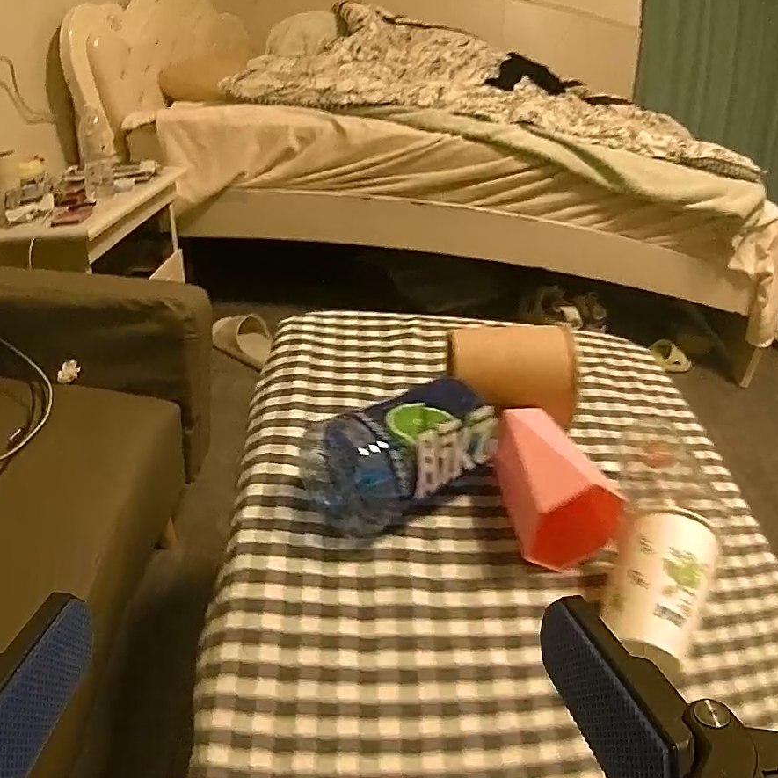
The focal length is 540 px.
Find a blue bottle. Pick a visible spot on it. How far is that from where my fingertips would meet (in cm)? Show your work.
Where the fingertips would meet: pixel (316, 586), depth ≈ 13.1 cm
Blue bottle: pixel (396, 459), depth ≈ 28.9 cm
Ahead = object depth - fingertip depth = 28.9 - 13.1 = 15.8 cm
Right of the fingertips ≈ 4.2 cm
Down from the fingertips ≈ -2.7 cm
Total distance = sqrt(ahead^2 + right^2 + down^2) = sqrt(15.8^2 + 4.2^2 + (-2.7)^2) = 16.6 cm
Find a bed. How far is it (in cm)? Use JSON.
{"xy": [426, 142], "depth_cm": 117.5}
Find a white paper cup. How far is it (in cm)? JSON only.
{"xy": [664, 582], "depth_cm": 22.8}
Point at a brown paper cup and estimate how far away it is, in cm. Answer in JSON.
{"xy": [514, 371], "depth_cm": 34.7}
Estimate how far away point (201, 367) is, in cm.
77.2
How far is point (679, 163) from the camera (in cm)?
107.9
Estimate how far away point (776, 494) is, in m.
1.045
